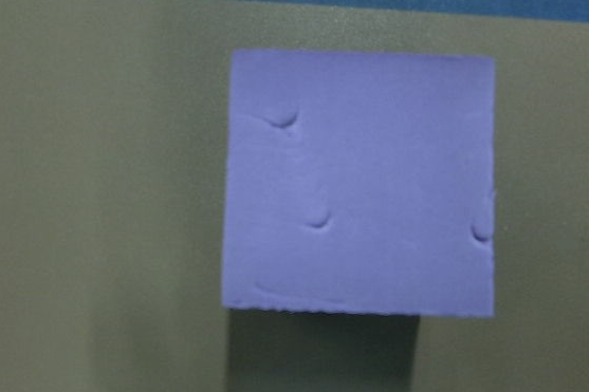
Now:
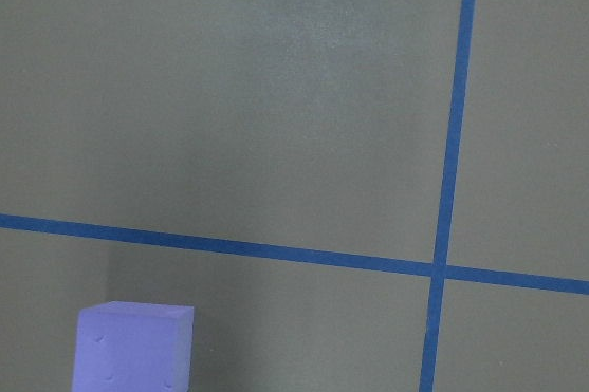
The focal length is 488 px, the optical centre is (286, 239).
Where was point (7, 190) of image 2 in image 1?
out of view
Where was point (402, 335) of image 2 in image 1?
out of view
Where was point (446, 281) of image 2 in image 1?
out of view
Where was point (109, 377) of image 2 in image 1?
[320, 222]
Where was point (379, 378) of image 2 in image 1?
out of view
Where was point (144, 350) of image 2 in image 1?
[411, 145]
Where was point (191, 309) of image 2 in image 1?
hidden
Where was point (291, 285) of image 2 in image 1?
out of view
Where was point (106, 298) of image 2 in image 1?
hidden
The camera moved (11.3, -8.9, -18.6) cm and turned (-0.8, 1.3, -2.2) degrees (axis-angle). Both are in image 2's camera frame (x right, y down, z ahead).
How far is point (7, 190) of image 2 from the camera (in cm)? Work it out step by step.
Same point in image 1: out of view, so can't triangulate
Estimated depth ≈ 35.4 cm
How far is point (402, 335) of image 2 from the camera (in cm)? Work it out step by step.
Same point in image 1: out of view, so can't triangulate
Estimated depth ≈ 35.8 cm
